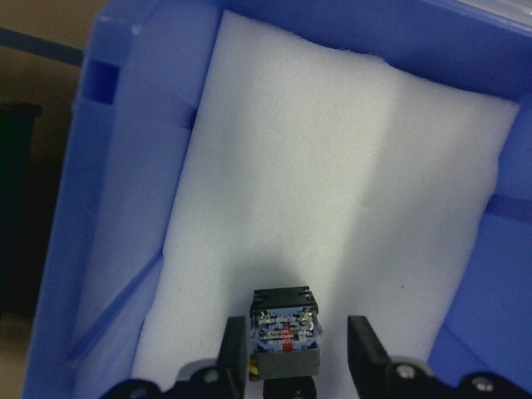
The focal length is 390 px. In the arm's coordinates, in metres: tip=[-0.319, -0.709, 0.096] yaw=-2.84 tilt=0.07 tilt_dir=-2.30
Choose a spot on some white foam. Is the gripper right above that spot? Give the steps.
White foam: pixel (338, 176)
Where the gripper would land: (287, 307)
Offset right in the image ≈ 0.032 m
Offset up in the image ≈ 0.066 m
Image right, in the arm's axes = (cos(yaw), sin(yaw)) = (cos(-2.84), sin(-2.84)) = (-0.955, -0.297)
Image up, in the arm's axes = (-sin(yaw), cos(yaw)) = (0.297, -0.955)
Move = offset right × image right + offset up × image up = 0.032 × (-0.955, -0.297) + 0.066 × (0.297, -0.955) = (-0.011, -0.073) m
Target = tip + move = (-0.319, -0.709) + (-0.011, -0.073) = (-0.330, -0.782) m
Distance to move = √((-0.011)² + (-0.073)²) = 0.074 m
Lined up (within 0.02 m)? 0.074 ≥ 0.02, so no
